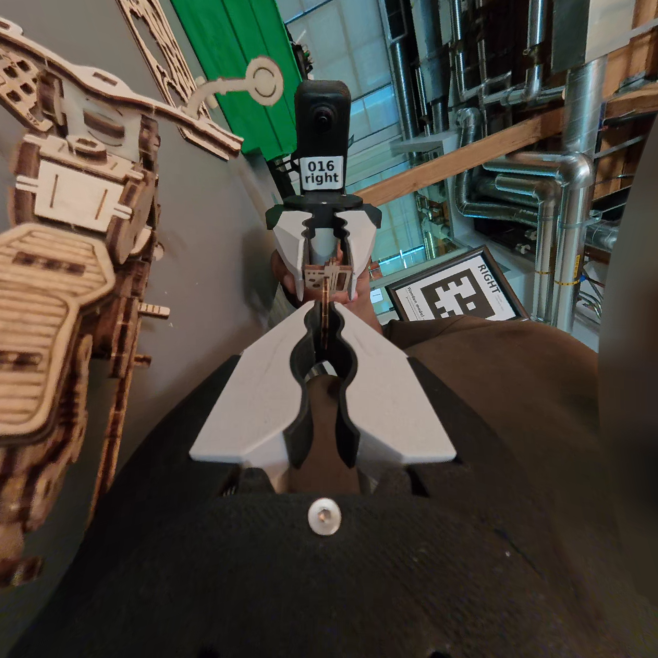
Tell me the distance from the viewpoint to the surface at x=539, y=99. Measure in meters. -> 2.401 meters
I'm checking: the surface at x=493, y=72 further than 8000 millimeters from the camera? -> no
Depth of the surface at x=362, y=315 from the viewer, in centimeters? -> 35.9 centimeters
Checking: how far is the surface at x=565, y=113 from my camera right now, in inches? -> 81.2 inches
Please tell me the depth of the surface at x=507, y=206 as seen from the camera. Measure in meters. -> 3.162 meters
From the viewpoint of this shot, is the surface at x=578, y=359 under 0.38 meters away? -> yes
